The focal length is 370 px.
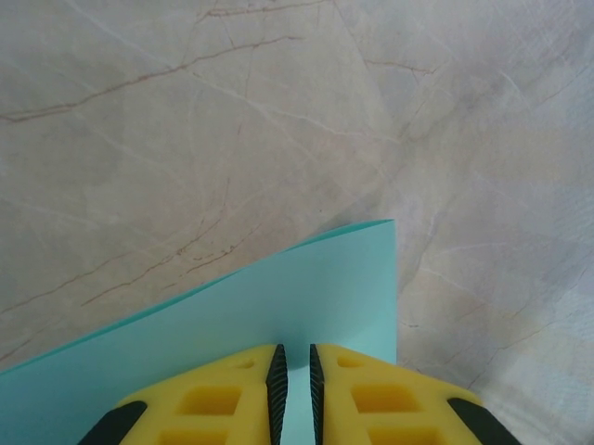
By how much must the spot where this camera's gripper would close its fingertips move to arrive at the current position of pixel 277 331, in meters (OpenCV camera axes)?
(-0.004, -0.009, -0.003)

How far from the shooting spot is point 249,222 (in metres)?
0.08

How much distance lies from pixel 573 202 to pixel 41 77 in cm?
22.2

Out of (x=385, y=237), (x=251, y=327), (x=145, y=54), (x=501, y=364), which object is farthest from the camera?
(x=501, y=364)

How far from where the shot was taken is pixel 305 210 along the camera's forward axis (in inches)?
3.42

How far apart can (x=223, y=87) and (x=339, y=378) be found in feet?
0.20

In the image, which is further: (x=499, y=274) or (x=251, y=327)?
(x=499, y=274)

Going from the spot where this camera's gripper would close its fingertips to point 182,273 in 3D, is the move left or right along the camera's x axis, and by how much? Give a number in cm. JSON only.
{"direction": "left", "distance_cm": 2.3}

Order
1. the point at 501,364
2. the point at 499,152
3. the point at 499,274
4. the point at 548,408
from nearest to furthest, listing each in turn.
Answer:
the point at 499,152
the point at 499,274
the point at 501,364
the point at 548,408

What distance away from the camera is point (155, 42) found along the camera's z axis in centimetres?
6.1

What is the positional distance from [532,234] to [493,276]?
0.106ft

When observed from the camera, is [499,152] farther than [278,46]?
Yes

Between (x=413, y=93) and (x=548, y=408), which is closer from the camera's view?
(x=413, y=93)

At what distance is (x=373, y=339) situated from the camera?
113mm

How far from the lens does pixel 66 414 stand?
0.215ft

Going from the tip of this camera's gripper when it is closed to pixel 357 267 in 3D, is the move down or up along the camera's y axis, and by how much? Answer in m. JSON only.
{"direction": "up", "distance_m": 0.023}

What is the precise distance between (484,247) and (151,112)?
0.13m

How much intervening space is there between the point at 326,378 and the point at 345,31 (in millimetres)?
75

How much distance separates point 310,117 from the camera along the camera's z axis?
3.22 inches

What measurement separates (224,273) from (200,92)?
1.45 inches

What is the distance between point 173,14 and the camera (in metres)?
0.06

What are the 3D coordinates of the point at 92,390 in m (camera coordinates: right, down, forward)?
(-0.037, 0.031, 0.067)

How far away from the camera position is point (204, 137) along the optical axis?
6.9 cm

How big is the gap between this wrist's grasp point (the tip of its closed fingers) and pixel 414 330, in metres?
0.05

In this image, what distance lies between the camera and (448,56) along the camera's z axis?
104 millimetres

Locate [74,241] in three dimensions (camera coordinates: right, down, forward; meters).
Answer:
(-0.036, 0.003, 0.061)

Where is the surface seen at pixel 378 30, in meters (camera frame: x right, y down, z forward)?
(0.021, -0.047, 0.087)
